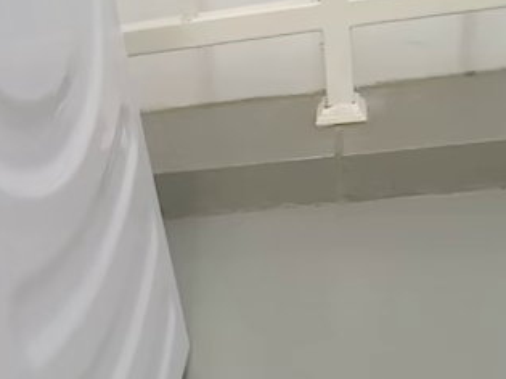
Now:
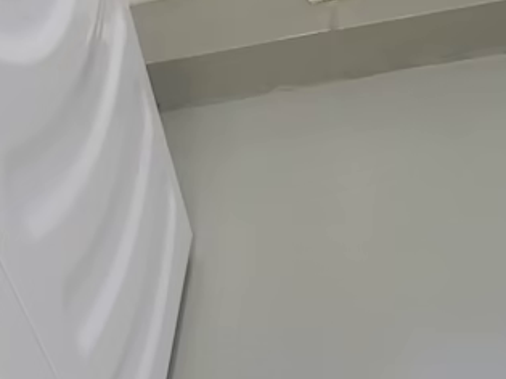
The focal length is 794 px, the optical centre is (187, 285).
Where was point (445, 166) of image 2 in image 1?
[440, 297]
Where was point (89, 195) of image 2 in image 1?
[88, 319]
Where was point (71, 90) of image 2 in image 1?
[79, 218]
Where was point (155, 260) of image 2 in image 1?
[149, 378]
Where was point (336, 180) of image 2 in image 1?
[333, 303]
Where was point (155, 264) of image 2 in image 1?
out of view
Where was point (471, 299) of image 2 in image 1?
out of view
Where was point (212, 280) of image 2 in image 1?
out of view
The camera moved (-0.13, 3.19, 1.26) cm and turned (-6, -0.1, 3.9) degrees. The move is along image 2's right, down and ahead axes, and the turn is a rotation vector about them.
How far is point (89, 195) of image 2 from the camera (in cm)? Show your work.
In image 1: (88, 319)
Lens distortion: small
With the camera's turn undone = (88, 319) rotated by (6, 0.1, -3.9) degrees = (89, 242)
Disparity in y = 242 - 195 = 47 px
Pixels from centre = 242 - 285 = -43 px
Depth = (focal length × move down - pixels from centre × move ahead) / disparity = (794 × 3.19 - (-43) × 1.26) / 47 = (2532.86 - (-54.18)) / 47 = 2587.04 / 47 = 55.0 cm
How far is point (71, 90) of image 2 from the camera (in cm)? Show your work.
In image 1: (79, 218)
Lens distortion: small
With the camera's turn undone = (79, 218) rotated by (6, 0.1, -3.9) degrees = (72, 141)
Disparity in y = 141 - 90 = 51 px
Pixels from centre = 141 - 285 = -144 px
Depth = (focal length × move down - pixels from centre × move ahead) / disparity = (794 × 3.19 - (-144) × 1.26) / 51 = (2532.86 - (-181.44)) / 51 = 2714.3 / 51 = 53.2 cm
